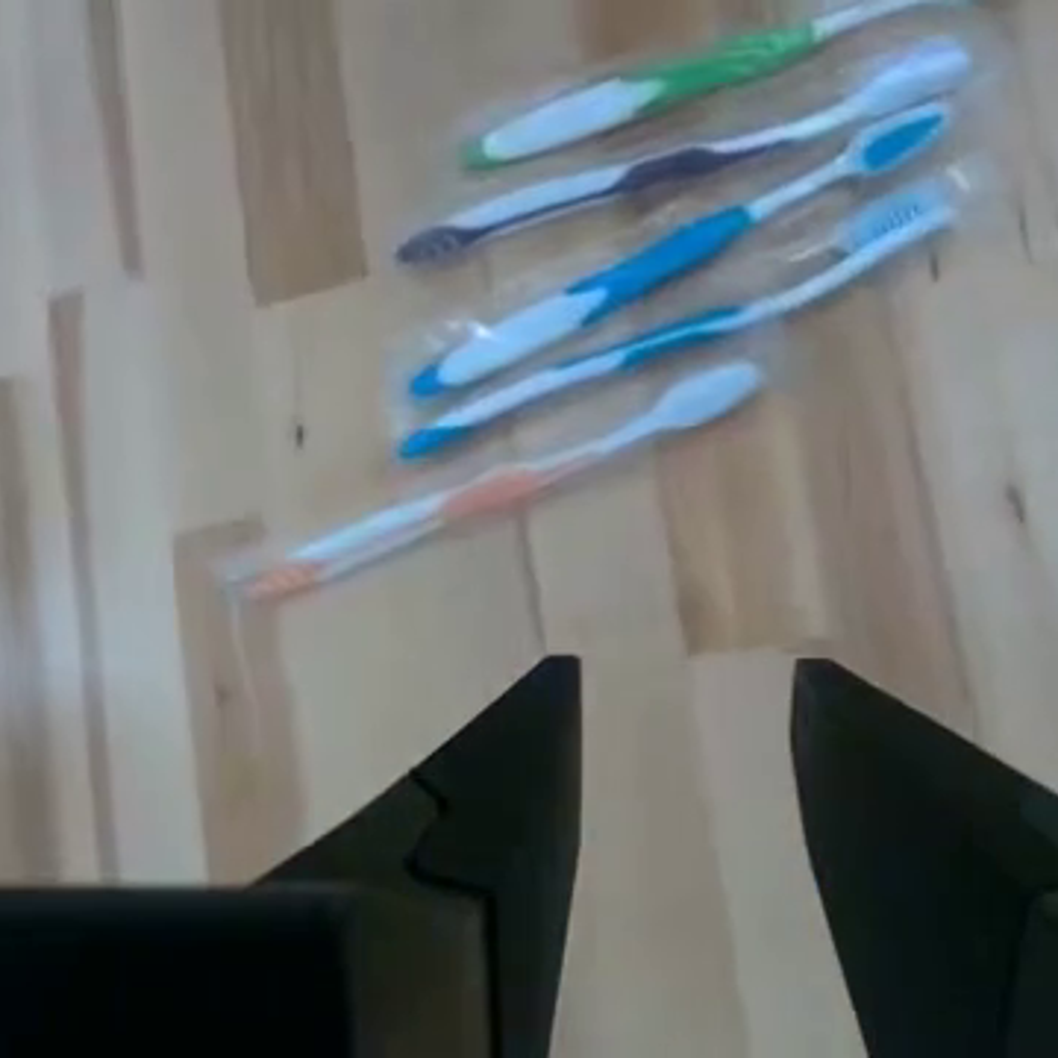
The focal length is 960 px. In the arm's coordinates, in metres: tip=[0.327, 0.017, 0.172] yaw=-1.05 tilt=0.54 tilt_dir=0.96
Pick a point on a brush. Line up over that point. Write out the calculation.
Brush: pixel (900, 136)
Spot straight below the gripper: (784, 668)
Gap right in the image ~ 0.037 m
Gap up in the image ~ 0.155 m
Image right, in the arm's axes = (cos(yaw), sin(yaw)) = (cos(-1.05), sin(-1.05)) = (0.498, -0.867)
Image up, in the arm's axes = (-sin(yaw), cos(yaw)) = (0.867, 0.498)
Move = gap right * image right + gap up * image up = 0.037 * (0.498, -0.867) + 0.155 * (0.867, 0.498) = (0.153, 0.045) m
Goal = tip + move = (0.327, 0.017) + (0.153, 0.045) = (0.480, 0.062) m
Length of the move = sqrt(0.153**2 + 0.045**2) = 0.159 m
Lined up before moving (within 0.02 m)? 0.159 >= 0.02, so no
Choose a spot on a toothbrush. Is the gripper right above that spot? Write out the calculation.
Toothbrush: pixel (265, 574)
Spot straight below the gripper: (784, 668)
Gap right in the image ~ -0.176 m
Gap up in the image ~ 0.031 m
Image right, in the arm's axes = (cos(yaw), sin(yaw)) = (cos(-1.05), sin(-1.05)) = (0.498, -0.867)
Image up, in the arm's axes = (-sin(yaw), cos(yaw)) = (0.867, 0.498)
Move = gap right * image right + gap up * image up = -0.176 * (0.498, -0.867) + 0.031 * (0.867, 0.498) = (-0.061, 0.168) m
Goal = tip + move = (0.327, 0.017) + (-0.061, 0.168) = (0.266, 0.185) m
Length of the move = sqrt((-0.061)**2 + 0.168**2) = 0.179 m
Lined up (within 0.02 m)? 0.179 >= 0.02, so no
